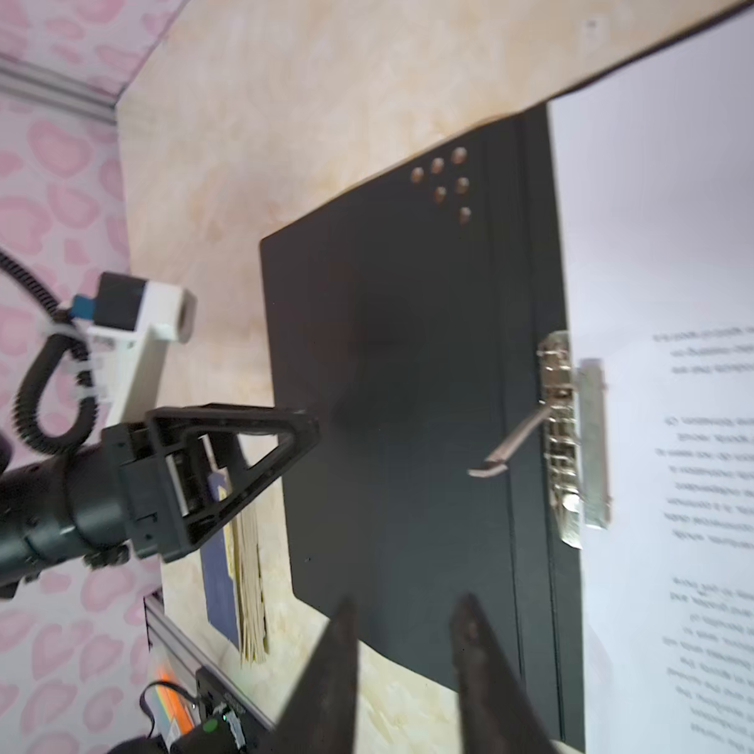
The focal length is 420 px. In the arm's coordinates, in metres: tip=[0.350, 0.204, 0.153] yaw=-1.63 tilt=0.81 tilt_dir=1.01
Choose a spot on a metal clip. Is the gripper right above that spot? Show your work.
Metal clip: pixel (568, 439)
Where the gripper would land: (601, 468)
Error right in the picture ≈ -0.016 m
Error up in the picture ≈ 0.010 m
Picture right, in the arm's axes = (cos(yaw), sin(yaw)) = (cos(-1.63), sin(-1.63)) = (-0.059, -0.998)
Picture up, in the arm's axes = (-sin(yaw), cos(yaw)) = (0.998, -0.059)
Move = error right * picture right + error up * picture up = -0.016 * (-0.059, -0.998) + 0.010 * (0.998, -0.059) = (0.011, 0.015) m
New position = tip + move = (0.350, 0.204) + (0.011, 0.015) = (0.361, 0.219) m
Distance to move = sqrt(0.011^2 + 0.015^2) = 0.019 m
Lined up (within 0.02 m)? 0.019 < 0.02, so yes
